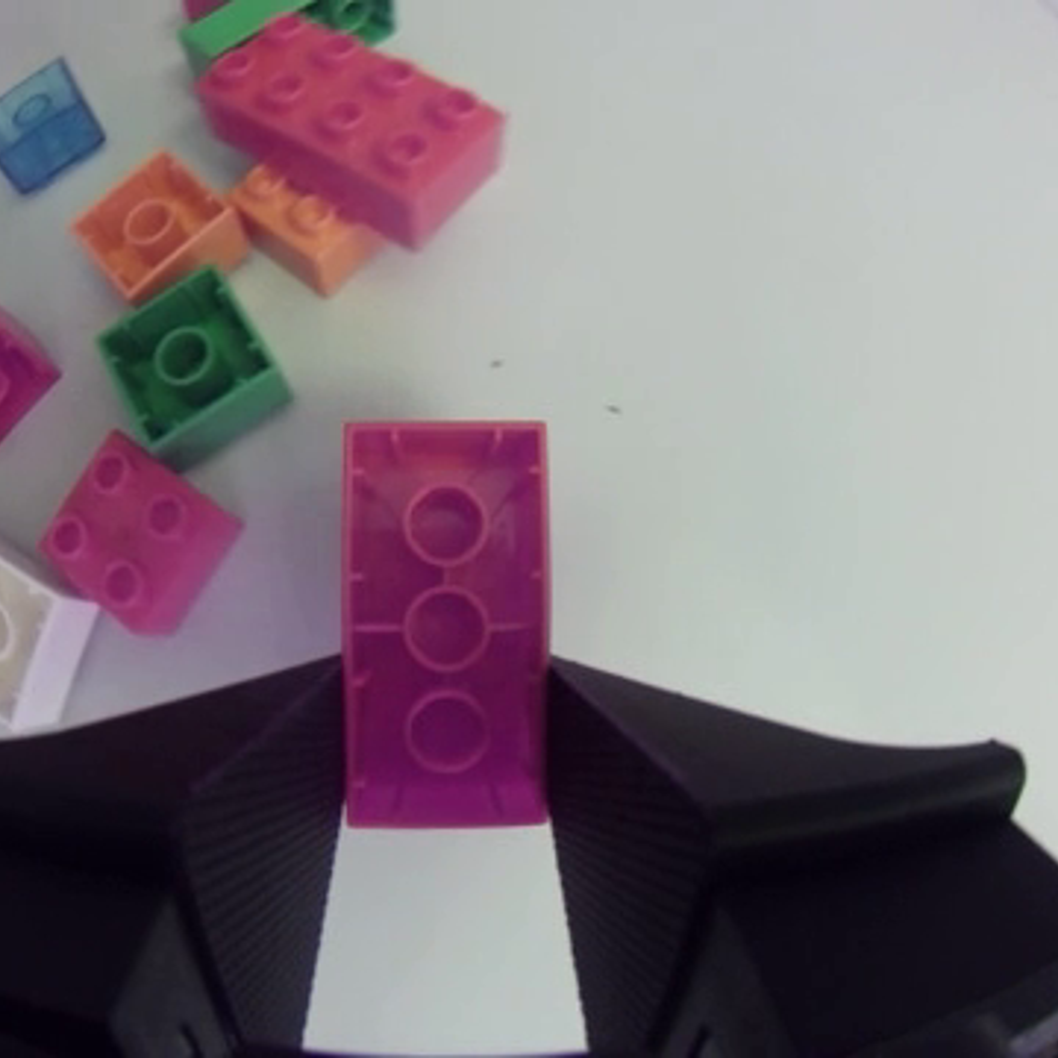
real length of the big pink brick at (x=445, y=574), in inches? Just the number. -> 2.5
What depth would a depth sensor at the camera report for the big pink brick at (x=445, y=574), in inches? Just the number. -> 4.0
Is the big pink brick at (x=445, y=574) more than 2 inches wide, edge to edge? (yes/no) -> No.
